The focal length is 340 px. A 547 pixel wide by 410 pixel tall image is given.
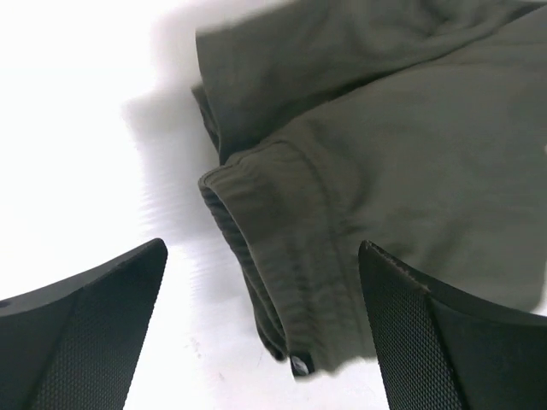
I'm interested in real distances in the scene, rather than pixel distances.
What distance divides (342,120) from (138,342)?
0.137 metres

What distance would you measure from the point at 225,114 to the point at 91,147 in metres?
0.085

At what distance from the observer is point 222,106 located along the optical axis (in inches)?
7.51

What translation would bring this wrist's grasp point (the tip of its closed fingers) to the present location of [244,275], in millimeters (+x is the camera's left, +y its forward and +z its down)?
(15, 101, 34)

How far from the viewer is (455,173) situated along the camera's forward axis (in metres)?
0.205

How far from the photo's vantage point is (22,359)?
0.066m

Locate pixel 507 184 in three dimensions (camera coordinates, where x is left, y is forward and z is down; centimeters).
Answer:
(-15.2, 21.6, -1.6)

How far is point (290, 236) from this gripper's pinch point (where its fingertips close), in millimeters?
24

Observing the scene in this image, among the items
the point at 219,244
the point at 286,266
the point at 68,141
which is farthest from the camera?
the point at 219,244

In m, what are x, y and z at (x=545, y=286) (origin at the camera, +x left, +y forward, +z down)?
(-0.197, 0.241, 0.057)

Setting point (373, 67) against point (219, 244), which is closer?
point (373, 67)

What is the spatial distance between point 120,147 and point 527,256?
0.278m

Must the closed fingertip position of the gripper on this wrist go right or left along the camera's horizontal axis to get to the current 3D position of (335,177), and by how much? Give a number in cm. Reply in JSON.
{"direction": "right", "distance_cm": 3.8}

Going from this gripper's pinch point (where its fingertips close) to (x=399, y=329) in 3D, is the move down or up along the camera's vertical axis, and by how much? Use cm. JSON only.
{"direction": "down", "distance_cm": 1.9}

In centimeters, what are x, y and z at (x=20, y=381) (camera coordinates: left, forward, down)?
(5.1, 6.6, 3.5)

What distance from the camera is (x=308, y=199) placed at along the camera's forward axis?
0.166 m

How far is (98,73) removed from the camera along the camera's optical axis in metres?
0.193

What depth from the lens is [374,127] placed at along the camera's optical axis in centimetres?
17.8

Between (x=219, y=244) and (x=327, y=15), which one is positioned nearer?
(x=327, y=15)

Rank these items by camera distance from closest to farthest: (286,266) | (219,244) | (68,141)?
(286,266) → (68,141) → (219,244)

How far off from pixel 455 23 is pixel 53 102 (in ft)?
0.789

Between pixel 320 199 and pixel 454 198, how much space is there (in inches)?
3.89

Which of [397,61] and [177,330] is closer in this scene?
[397,61]

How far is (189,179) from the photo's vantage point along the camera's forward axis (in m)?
0.223

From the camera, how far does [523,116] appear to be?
0.202 m

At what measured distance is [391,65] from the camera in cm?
19.4

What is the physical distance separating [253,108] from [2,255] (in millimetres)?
182
